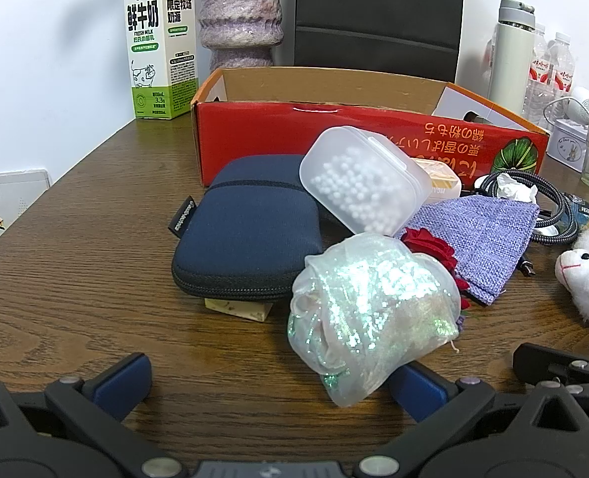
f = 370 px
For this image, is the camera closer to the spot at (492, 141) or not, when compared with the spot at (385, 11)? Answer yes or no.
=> yes
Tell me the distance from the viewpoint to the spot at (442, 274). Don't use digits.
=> thirteen centimetres
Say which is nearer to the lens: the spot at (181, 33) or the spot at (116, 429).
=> the spot at (116, 429)
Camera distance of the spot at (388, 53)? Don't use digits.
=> fifty centimetres
